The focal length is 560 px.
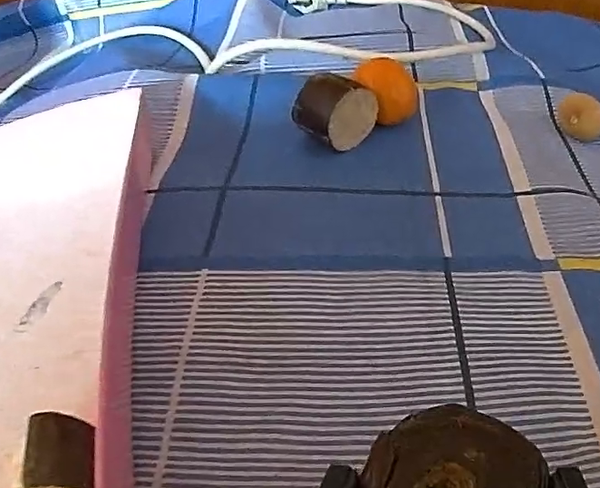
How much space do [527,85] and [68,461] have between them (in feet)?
1.003

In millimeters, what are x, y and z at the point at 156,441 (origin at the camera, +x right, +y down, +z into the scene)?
(-45, 56, 156)

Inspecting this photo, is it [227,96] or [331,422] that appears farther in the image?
[227,96]

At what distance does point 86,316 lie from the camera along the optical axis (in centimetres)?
19.4

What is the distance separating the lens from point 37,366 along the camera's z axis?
0.179 meters

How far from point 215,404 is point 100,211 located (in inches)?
4.56

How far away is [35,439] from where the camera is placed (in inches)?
4.73

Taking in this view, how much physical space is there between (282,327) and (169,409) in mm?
48

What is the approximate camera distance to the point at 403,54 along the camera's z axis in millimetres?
294

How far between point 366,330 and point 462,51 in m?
0.201

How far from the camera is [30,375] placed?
0.578 feet

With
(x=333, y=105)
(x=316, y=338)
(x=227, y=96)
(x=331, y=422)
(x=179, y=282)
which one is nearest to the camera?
(x=331, y=422)

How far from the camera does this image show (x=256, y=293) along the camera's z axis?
7.89 inches

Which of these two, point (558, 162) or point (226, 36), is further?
point (226, 36)

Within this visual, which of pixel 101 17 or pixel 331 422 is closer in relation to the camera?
pixel 331 422

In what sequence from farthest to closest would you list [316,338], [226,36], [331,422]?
[226,36]
[316,338]
[331,422]

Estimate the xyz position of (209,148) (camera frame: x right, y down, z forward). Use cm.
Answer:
(-4.7, -4.9, 27.9)

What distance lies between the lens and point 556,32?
37.8 centimetres

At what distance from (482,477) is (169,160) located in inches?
8.69

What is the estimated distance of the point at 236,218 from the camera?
0.769 ft

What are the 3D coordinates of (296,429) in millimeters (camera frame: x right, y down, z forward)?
(-2, 53, 156)

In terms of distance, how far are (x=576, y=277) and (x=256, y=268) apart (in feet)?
0.405

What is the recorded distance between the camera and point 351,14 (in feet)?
1.244
